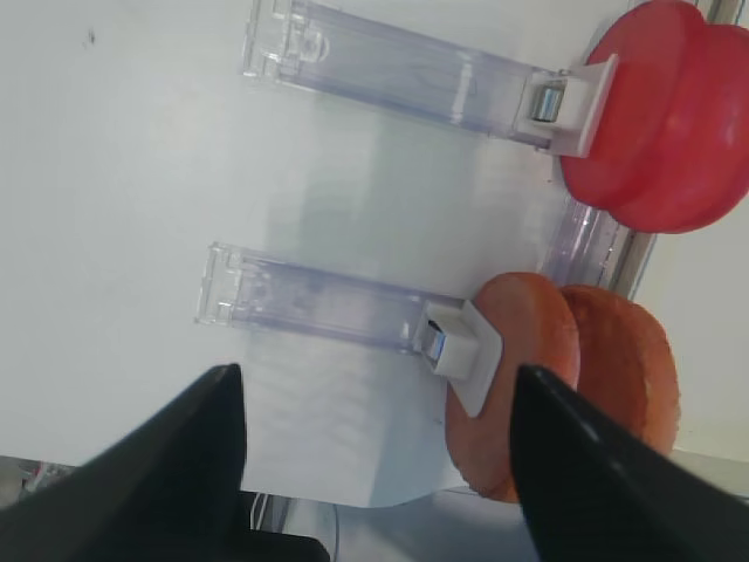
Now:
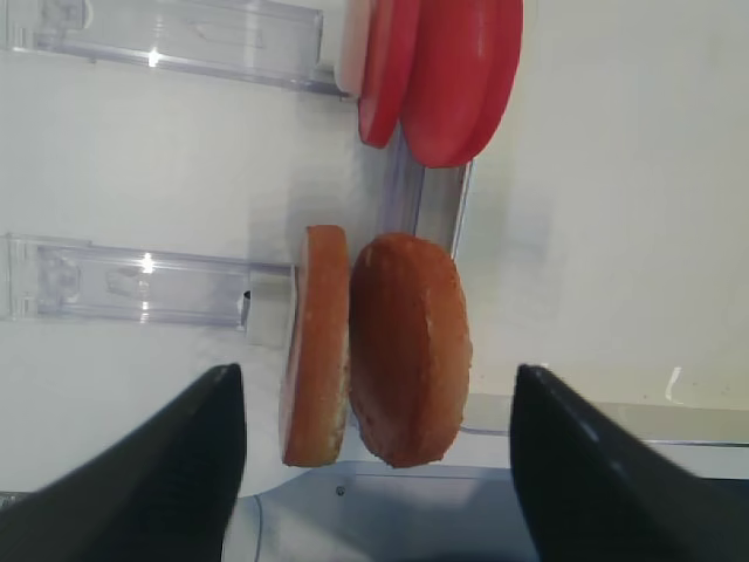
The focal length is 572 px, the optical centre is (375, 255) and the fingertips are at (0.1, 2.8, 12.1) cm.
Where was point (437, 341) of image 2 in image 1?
[654, 403]
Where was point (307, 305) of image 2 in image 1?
[541, 355]
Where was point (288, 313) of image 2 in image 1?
[481, 350]
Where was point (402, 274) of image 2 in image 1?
[609, 330]
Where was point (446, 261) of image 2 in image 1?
[655, 325]
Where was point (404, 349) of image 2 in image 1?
[605, 403]
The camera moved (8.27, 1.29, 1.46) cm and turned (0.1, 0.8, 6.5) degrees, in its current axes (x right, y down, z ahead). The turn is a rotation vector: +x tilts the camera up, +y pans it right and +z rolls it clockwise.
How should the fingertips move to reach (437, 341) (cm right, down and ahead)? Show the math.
In image 1: (654, 403)
Lens distortion: small
With the camera's turn undone = (654, 403) rotated by (-0.1, -0.8, -6.5) degrees = (659, 371)
Parallax in x = 659 - 437 = 222 px
Pixels from centre = 659 - 375 = 284 px
Depth = (focal length × move right - pixels from centre × move ahead) / parallax = (572 × 8.27 - 284 × 1.46) / 222 = (4730.44 - 414.64) / 222 = 4315.8 / 222 = 19.4 cm
Right of the camera = (x - centre x) × depth / focal length = (437 - 375) × 19.4 / 572 = 2.1 cm
Down from the camera = (y - centre y) × depth / focal length = (341 - 255) × 19.4 / 572 = 2.9 cm
From the fingertips = (right, down, depth) - fingertips = (2.1, 2.9, 19.4) - (0.1, 2.8, 12.1) = (2.0, 0.1, 7.3) cm
Between the fingers? no
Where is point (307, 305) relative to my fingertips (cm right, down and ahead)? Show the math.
In image 1: (541, 355)
Lens distortion: small
With the camera's turn undone = (541, 355) rotated by (-0.1, -0.8, -6.5) degrees = (543, 337)
Parallax in x = 543 - 307 = 236 px
Pixels from centre = 543 - 375 = 168 px
Depth = (focal length × move right - pixels from centre × move ahead) / parallax = (572 × 8.27 - 168 × 1.46) / 236 = (4730.44 - 245.28) / 236 = 4485.16 / 236 = 19.0 cm
Right of the camera = (x - centre x) × depth / focal length = (307 - 375) × 19.0 / 572 = -2.3 cm
Down from the camera = (y - centre y) × depth / focal length = (305 - 255) × 19.0 / 572 = 1.7 cm
From the fingertips = (right, down, depth) - fingertips = (-2.3, 1.7, 19.0) - (0.1, 2.8, 12.1) = (-2.4, -1.1, 6.9) cm
Between the fingers? no
